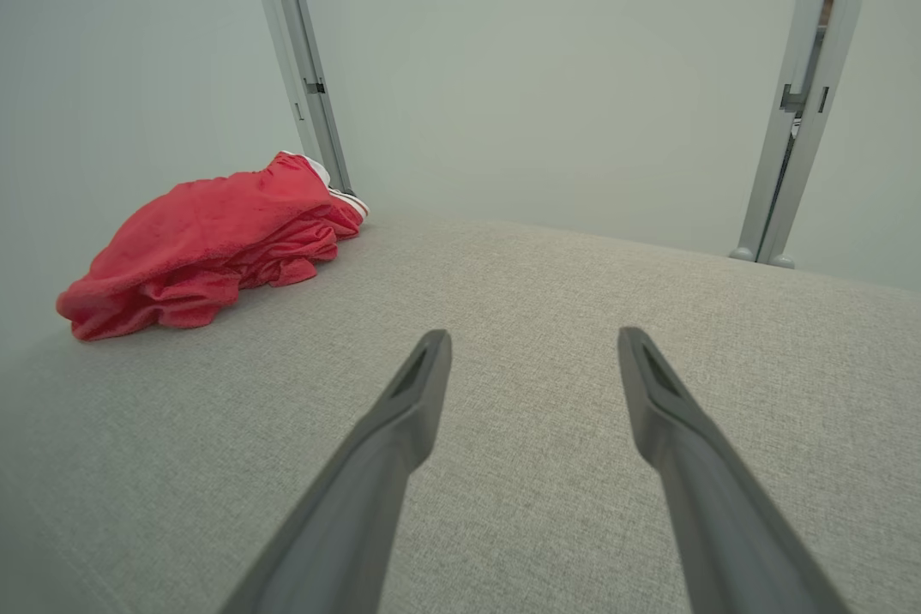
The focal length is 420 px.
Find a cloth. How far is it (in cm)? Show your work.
Location: (235, 232)
Edge pixels: (178, 185), (231, 303)
Span in the image = √((231 − 178)² + (303 − 185)²) = 129 px
Physical span ≈ 10.7 cm
Depth = focal length × physical span ÷ span in the image = 420 × 10.7 ÷ 129 = 34.8 cm
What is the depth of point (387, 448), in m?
0.075
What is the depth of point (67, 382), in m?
0.320
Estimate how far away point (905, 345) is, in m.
0.298
